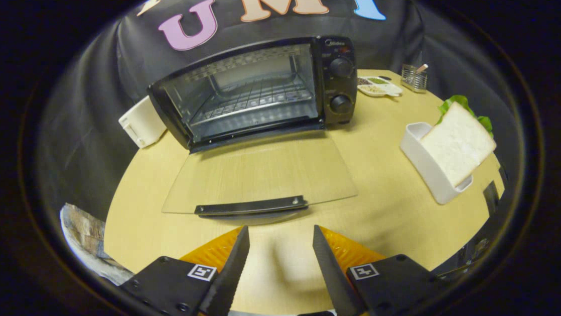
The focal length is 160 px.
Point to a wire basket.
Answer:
(413, 79)

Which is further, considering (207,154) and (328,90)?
(207,154)

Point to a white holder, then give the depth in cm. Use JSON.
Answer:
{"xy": [424, 165], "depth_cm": 16.6}

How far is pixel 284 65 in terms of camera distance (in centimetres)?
38.2

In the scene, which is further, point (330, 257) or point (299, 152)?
point (299, 152)

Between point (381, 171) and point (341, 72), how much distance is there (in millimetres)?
172

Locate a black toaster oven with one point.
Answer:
(261,90)

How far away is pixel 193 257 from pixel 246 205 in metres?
0.094

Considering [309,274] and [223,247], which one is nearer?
[223,247]

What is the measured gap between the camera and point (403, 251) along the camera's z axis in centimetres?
11.2

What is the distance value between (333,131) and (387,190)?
167 millimetres

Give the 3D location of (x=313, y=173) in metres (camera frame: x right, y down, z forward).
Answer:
(0.048, 0.025, 0.232)

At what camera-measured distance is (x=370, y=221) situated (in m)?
0.156

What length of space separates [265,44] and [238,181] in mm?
239

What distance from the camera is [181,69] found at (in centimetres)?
18.5

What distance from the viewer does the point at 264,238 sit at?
169mm

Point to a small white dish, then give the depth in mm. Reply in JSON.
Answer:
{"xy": [379, 86], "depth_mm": 397}

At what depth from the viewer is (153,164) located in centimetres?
35.5

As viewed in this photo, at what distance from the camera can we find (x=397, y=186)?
17.9 centimetres

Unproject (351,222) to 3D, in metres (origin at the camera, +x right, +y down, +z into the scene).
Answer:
(0.081, 0.084, 0.161)

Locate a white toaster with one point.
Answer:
(142, 122)

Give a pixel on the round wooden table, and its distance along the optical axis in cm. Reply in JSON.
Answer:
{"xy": [392, 213], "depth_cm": 15.4}

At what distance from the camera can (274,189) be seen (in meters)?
0.225
